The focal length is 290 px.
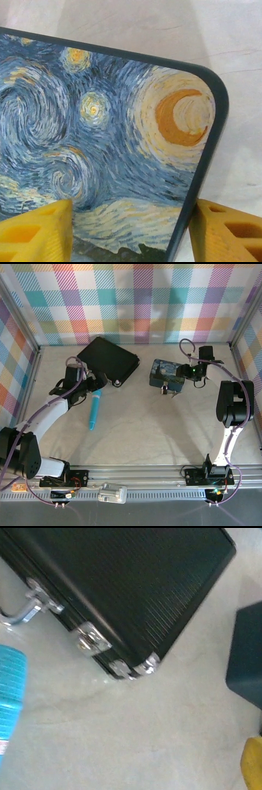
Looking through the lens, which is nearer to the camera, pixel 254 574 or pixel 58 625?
pixel 58 625

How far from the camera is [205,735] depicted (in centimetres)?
33.4

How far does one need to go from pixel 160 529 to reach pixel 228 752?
0.841ft

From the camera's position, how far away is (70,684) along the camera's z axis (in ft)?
0.83

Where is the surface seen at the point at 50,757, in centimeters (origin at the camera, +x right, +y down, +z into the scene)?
(-6.5, 7.9, 23.0)

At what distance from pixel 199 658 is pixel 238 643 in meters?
0.07

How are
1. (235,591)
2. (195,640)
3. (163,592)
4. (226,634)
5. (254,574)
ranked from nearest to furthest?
1. (163,592)
2. (195,640)
3. (226,634)
4. (235,591)
5. (254,574)

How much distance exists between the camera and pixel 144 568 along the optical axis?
240 millimetres

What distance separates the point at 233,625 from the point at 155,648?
8.45 inches

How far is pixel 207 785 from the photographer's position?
32.1 cm

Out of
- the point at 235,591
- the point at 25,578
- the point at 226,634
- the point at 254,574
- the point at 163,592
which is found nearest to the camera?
the point at 25,578

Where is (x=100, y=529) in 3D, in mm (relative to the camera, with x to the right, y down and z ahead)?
(-24, -102, 221)

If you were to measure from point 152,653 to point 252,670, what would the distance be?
17.0 cm

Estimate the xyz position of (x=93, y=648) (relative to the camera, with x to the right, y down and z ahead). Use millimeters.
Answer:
(-31, -8, 235)

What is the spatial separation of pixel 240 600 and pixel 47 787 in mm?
353

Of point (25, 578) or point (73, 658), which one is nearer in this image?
point (25, 578)

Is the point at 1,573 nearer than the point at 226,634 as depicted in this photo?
Yes

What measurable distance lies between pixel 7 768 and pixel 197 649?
0.24 metres

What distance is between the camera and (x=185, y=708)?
325 millimetres

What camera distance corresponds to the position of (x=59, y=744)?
0.775ft

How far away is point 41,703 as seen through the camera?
233 millimetres

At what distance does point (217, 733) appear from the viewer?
0.34 metres

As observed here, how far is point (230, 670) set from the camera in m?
0.37
